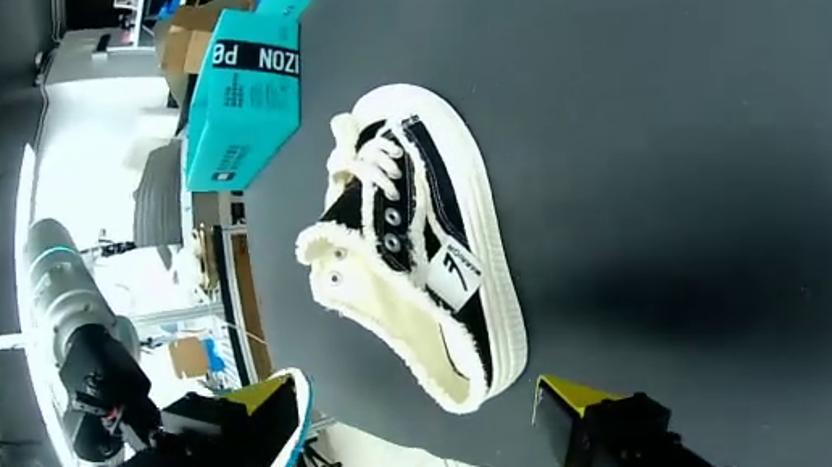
How do the teal box at (x=244, y=113) and the shoe at (x=405, y=258) compare, which is closer to the camera? Answer: The shoe
I need the width of the shoe at (x=405, y=258). (in mm) Answer: Approx. 138mm
What is the distance between the teal box at (x=244, y=113) and the shoe at (x=405, y=258), measured point to point (mm)? Answer: Approx. 377mm
